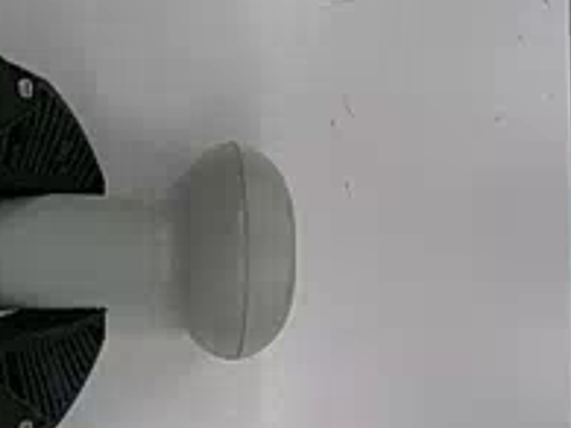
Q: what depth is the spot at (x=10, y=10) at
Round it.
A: 21 centimeters
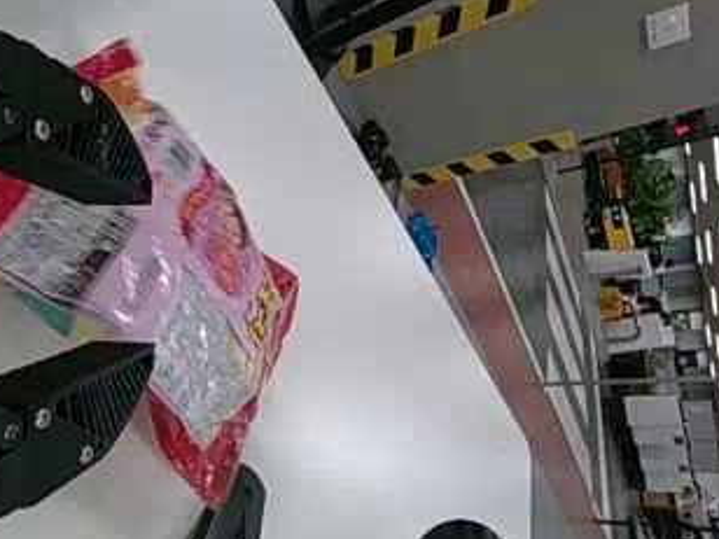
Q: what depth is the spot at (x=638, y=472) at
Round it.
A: 971 centimeters
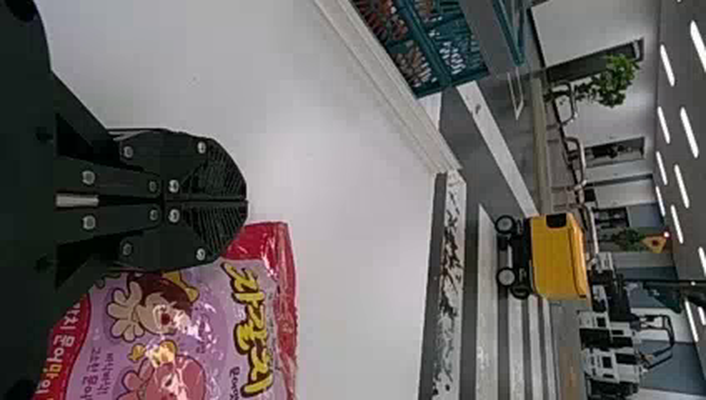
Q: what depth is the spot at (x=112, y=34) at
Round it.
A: 21 centimeters
